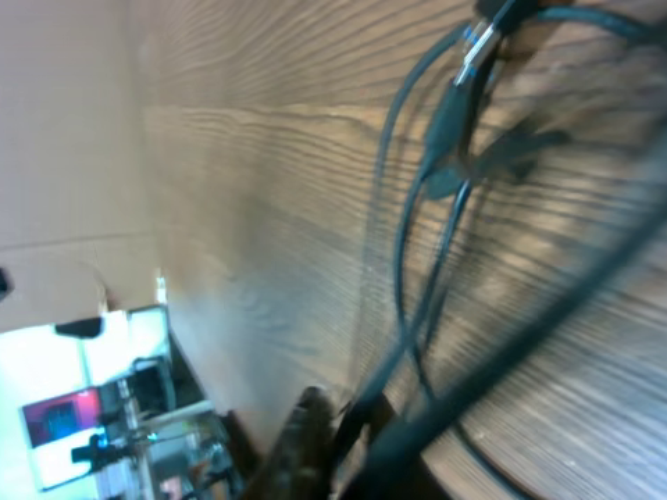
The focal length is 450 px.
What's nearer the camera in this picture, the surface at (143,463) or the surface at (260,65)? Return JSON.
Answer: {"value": "surface at (260,65)"}
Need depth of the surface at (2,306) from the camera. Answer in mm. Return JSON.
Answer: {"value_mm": 777}
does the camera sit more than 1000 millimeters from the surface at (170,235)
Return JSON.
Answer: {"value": false}
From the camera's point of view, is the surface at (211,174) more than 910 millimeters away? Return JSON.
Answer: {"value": false}
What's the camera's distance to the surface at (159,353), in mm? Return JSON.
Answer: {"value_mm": 3671}
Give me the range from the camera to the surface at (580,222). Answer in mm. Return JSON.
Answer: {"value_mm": 136}
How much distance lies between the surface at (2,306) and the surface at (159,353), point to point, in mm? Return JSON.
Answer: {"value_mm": 3101}
